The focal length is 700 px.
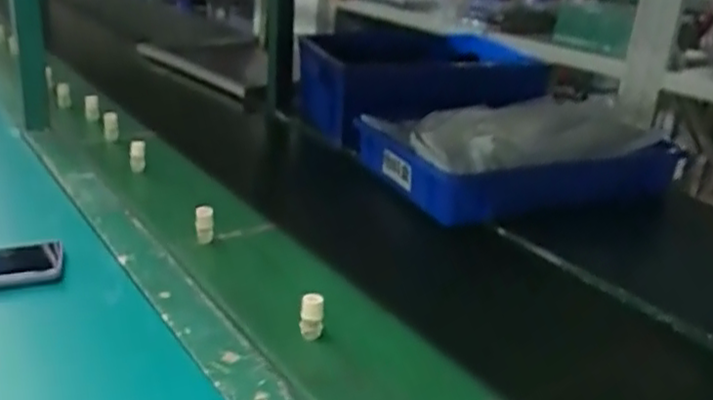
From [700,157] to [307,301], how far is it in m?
2.16

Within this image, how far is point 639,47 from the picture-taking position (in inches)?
82.51

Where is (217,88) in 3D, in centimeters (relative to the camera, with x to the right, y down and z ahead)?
(-28.5, -22.9, 142.5)

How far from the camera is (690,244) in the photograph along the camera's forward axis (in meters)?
0.88

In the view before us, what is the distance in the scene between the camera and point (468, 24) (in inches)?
104.85

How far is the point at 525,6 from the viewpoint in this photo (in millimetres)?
2626

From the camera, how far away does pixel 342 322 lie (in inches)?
27.09

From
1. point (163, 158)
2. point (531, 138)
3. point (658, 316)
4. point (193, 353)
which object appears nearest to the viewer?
point (193, 353)

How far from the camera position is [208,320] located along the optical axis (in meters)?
0.66

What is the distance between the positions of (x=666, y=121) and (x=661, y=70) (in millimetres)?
253

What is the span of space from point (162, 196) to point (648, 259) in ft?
2.11

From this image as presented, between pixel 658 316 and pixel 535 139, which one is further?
pixel 535 139

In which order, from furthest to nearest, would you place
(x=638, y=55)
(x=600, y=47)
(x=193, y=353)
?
(x=600, y=47)
(x=638, y=55)
(x=193, y=353)

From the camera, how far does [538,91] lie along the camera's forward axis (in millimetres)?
1176

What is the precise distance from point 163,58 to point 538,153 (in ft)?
2.92

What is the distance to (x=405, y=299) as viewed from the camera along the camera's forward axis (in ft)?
3.06

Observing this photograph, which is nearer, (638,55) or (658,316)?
(658,316)

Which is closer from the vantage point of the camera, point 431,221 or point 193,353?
point 193,353

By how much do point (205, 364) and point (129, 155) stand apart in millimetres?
451

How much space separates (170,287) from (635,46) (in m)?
1.83

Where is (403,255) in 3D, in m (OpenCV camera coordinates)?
(0.063, 0.073, 0.920)

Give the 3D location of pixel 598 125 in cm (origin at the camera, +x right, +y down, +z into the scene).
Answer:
(33.8, -10.5, 97.4)

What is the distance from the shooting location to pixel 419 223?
0.90 m
